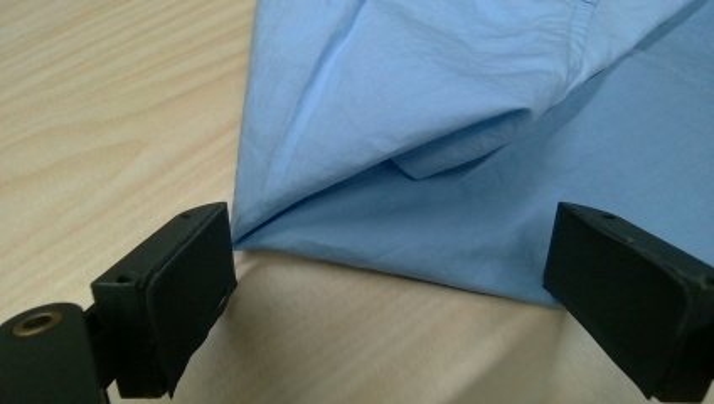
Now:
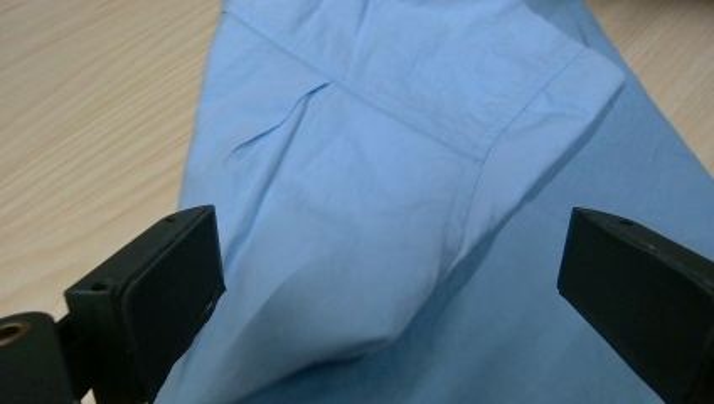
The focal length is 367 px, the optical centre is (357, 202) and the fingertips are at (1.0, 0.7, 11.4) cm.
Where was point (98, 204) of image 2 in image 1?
[157, 80]
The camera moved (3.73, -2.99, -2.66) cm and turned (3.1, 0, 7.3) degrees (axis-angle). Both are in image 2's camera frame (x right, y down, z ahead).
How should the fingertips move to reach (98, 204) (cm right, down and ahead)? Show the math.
In image 1: (157, 80)
Lens distortion: small
With the camera's turn undone = (157, 80) rotated by (-3.1, 0, -7.3) degrees = (147, 127)
Parallax in y = 127 − 204 = -77 px
Pixels from centre = 127 − 202 = -75 px
Depth = (focal length × move down − pixels from centre × move ahead) ÷ parallax = (367 × (-2.99) − (-75) × (-2.66)) ÷ (-77) = (-1097.33 − 199.5) ÷ (-77) = -1296.83 ÷ (-77) = 16.8 cm
Right of the camera ≈ -12.0 cm
Down from the camera ≈ 0.1 cm
From the fingertips = (right, down, depth) − fingertips = (-12.0, 0.1, 16.8) − (1.0, 0.7, 11.4) = (-13.0, -0.6, 5.4) cm
Is that point where the fingertips would close? no
